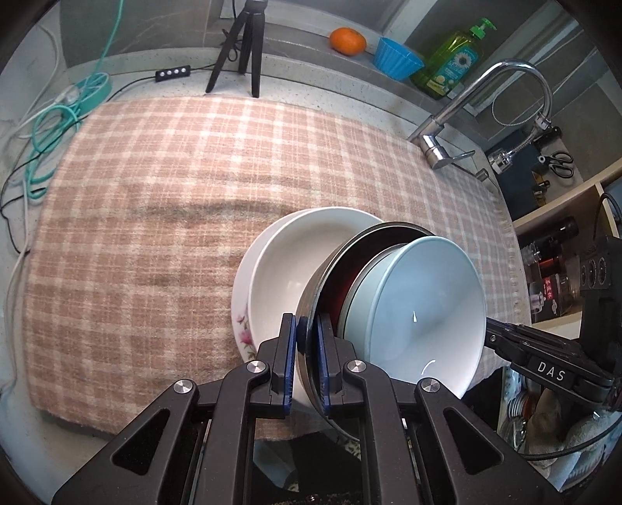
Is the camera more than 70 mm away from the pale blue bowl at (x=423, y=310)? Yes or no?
yes
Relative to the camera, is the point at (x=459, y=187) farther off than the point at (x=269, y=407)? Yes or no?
yes
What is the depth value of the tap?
365 mm
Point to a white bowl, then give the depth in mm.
(x=287, y=272), 201 mm
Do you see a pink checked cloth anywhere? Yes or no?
yes
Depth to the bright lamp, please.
can't see any bright lamp
